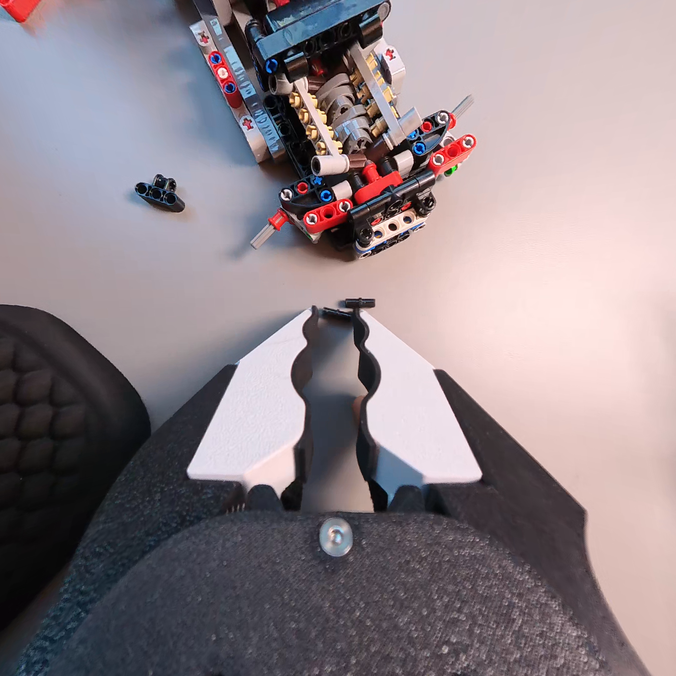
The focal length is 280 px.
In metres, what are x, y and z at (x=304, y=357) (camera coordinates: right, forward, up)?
(-0.012, 0.102, -0.007)

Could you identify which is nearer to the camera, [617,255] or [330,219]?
[330,219]

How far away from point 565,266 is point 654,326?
0.193 ft

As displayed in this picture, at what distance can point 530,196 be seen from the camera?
0.16m

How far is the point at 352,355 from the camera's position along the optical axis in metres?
0.15

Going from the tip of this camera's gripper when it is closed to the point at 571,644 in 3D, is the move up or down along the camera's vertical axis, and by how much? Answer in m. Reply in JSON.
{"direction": "down", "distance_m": 0.056}

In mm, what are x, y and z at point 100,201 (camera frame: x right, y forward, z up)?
(-131, 156, 75)

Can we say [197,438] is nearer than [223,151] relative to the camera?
Yes

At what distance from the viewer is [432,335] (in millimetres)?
156

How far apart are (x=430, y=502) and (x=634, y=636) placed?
202 millimetres

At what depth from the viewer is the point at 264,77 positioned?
12.0cm

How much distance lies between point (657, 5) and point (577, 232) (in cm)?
13.8

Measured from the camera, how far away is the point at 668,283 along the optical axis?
0.514 ft

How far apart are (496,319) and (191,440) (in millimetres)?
155

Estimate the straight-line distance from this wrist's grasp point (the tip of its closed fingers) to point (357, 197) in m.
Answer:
0.06

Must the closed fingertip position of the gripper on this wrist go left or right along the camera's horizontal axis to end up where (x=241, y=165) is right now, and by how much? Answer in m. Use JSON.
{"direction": "left", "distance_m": 0.054}

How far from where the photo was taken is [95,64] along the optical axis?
0.16 metres

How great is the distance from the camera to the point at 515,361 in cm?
15.5

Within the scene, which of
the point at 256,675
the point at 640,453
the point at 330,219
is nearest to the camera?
the point at 256,675

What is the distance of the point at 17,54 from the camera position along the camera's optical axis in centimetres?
15.8

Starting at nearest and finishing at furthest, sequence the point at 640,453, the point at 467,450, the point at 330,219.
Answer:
1. the point at 467,450
2. the point at 330,219
3. the point at 640,453

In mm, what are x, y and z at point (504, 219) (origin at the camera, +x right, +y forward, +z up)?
(92, 158, 66)

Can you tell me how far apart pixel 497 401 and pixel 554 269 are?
7.9 centimetres

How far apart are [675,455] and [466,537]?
19.4cm

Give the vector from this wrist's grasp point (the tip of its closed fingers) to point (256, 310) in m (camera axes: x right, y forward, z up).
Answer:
(-0.045, 0.003, 0.001)

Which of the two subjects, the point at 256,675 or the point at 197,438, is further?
the point at 197,438

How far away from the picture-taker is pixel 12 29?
0.518ft
